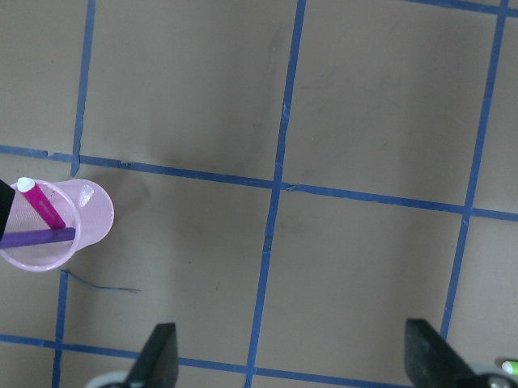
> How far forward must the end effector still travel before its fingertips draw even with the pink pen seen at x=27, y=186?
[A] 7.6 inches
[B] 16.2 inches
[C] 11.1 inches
A
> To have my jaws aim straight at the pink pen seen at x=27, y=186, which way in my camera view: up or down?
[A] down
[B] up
B
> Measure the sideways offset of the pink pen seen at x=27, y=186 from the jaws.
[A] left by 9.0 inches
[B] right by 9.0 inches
A
